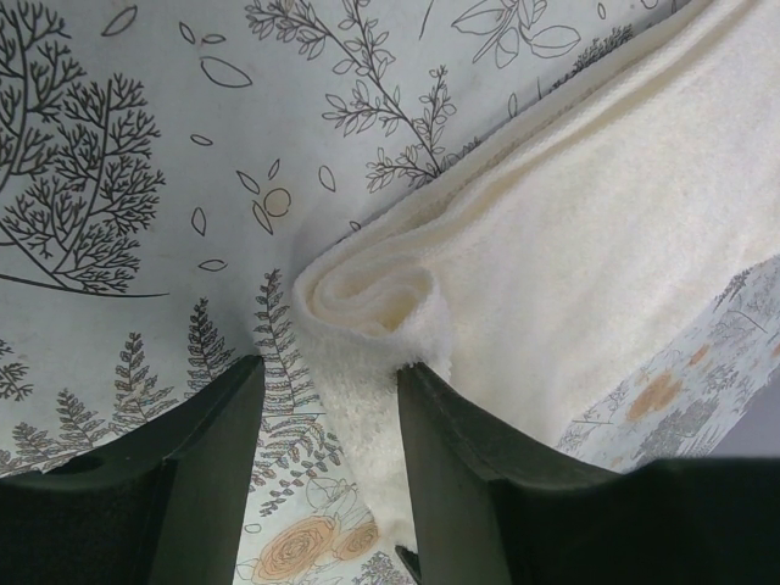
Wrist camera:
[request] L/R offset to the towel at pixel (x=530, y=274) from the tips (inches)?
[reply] 2.7 inches right
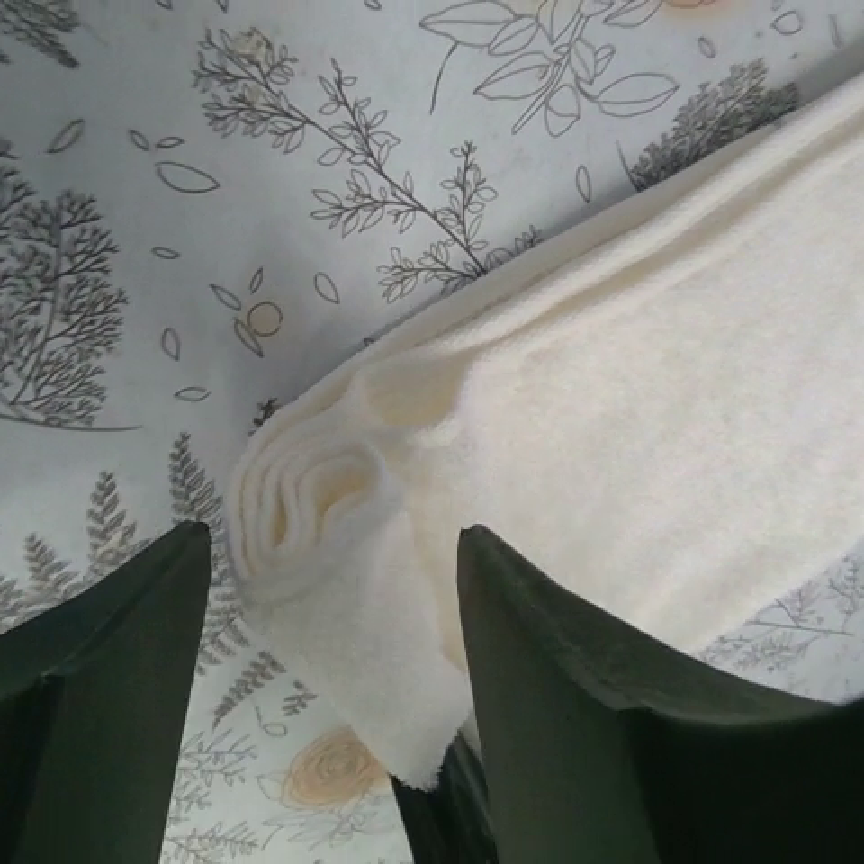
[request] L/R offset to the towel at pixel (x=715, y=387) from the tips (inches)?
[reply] 3.9 inches right
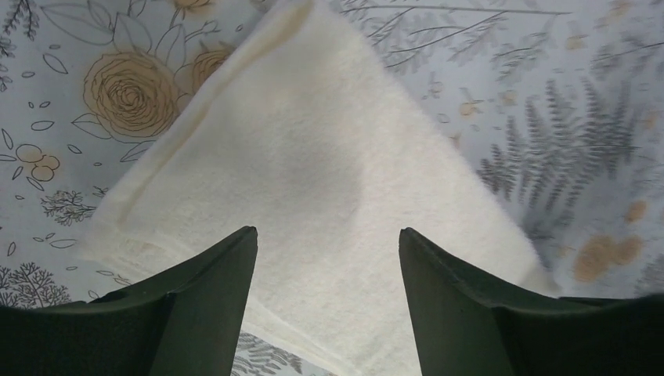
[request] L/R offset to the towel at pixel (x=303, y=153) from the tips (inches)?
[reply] 0.6 inches left
